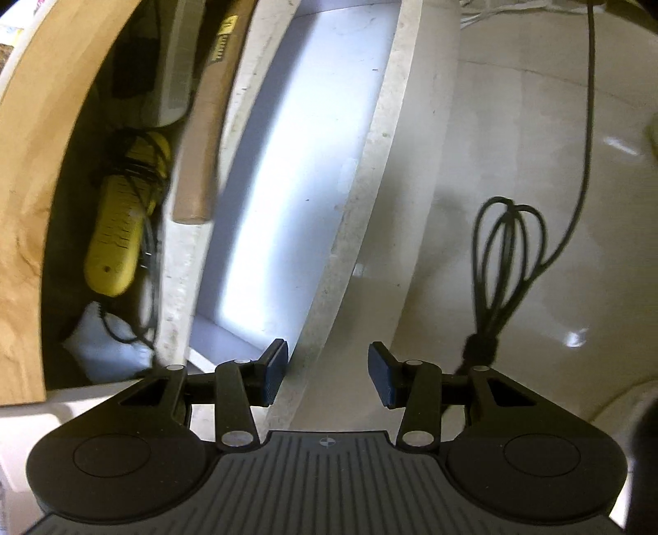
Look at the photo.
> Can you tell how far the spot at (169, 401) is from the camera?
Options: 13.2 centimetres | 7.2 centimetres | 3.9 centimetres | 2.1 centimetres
7.2 centimetres
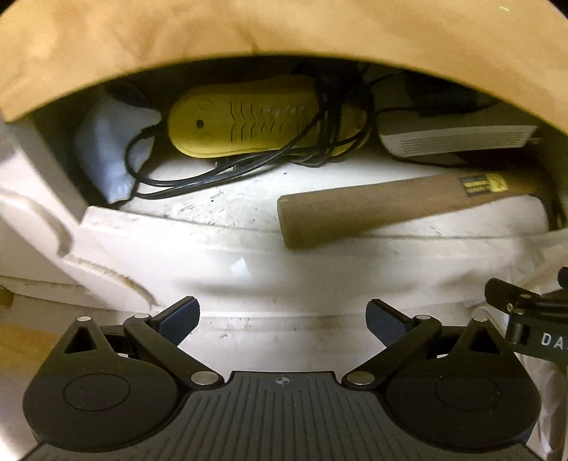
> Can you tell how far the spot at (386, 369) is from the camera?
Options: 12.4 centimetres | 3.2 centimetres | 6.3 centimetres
6.3 centimetres
